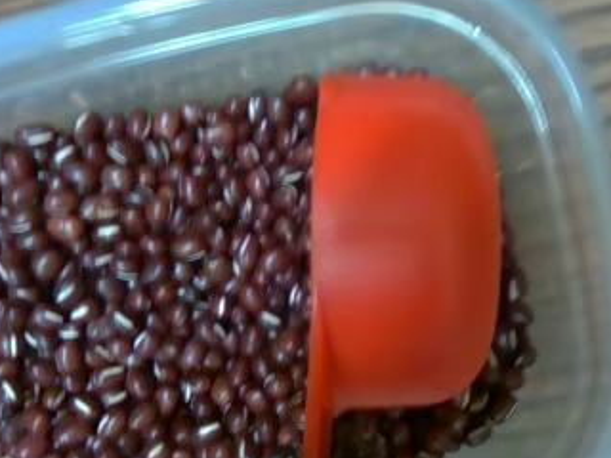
Depth to the point at (575, 329), please. around 172 mm
The point at (189, 260) is how far from the camera? around 142 mm
Can you tell me which is farther away, the point at (272, 447) or the point at (529, 75)? the point at (529, 75)
Could you estimate how much farther the point at (468, 31) is from the camera than the point at (107, 281)? around 33 mm
How far is the point at (107, 151) from me, looking through this camera? around 146 mm
Please estimate how far the point at (189, 260) lies from the point at (107, 151). around 32 mm
